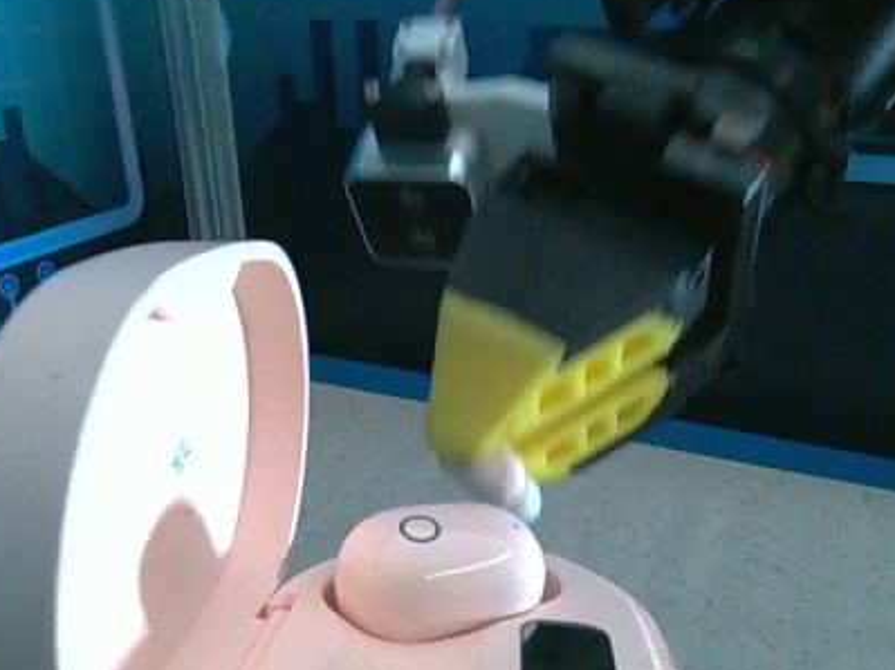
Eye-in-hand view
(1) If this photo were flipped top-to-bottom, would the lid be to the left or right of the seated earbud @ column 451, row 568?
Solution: left
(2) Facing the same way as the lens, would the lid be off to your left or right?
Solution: left
